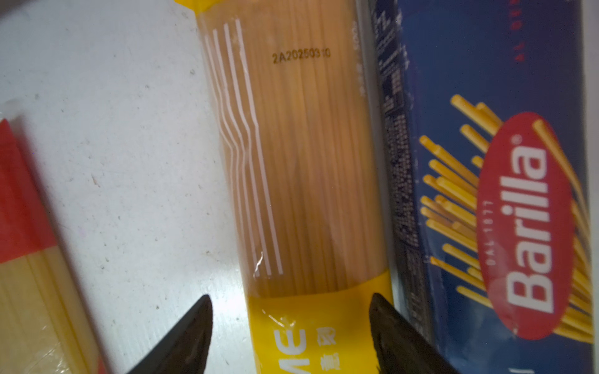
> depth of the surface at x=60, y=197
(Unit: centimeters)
Depth: 13.8 cm.
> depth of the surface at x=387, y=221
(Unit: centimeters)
Depth: 12.3 cm.
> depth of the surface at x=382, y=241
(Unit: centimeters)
Depth: 10.5 cm.
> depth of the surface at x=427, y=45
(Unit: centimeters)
Depth: 8.3 cm.
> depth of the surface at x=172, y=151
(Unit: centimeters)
Depth: 13.0 cm.
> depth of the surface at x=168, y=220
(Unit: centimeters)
Depth: 13.4 cm.
